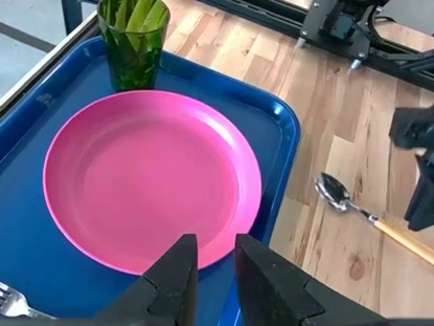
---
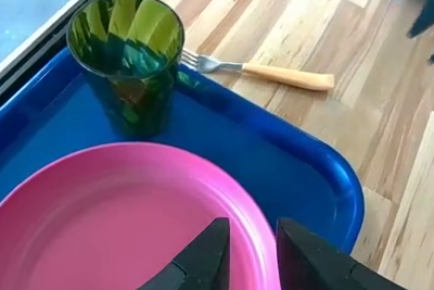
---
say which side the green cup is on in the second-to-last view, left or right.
left

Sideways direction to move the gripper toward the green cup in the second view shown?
left

